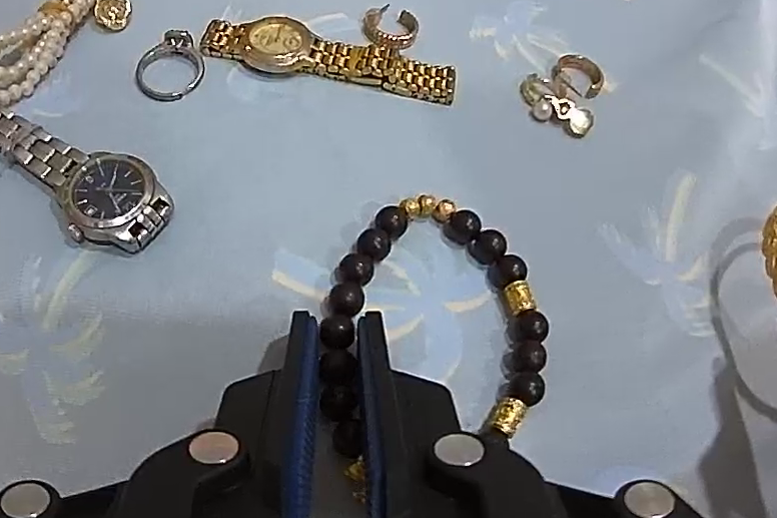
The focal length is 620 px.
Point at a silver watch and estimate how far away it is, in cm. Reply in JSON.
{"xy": [110, 193], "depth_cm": 14.1}
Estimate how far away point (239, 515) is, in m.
0.07
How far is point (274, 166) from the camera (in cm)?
15.9
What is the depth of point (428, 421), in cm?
8.8
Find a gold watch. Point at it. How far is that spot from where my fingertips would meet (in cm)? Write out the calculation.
Where the fingertips would meet: pixel (334, 329), depth: about 13.1 cm
Gold watch: pixel (276, 44), depth: about 18.1 cm
Forward = object depth - fingertip depth = 18.1 - 13.1 = 5.0 cm
Right of the fingertips: about -1.7 cm
Down from the fingertips: about -7.2 cm
Distance = sqrt(forward^2 + right^2 + down^2) = sqrt(5.0^2 + (-1.7)^2 + (-7.2)^2) = 8.9 cm
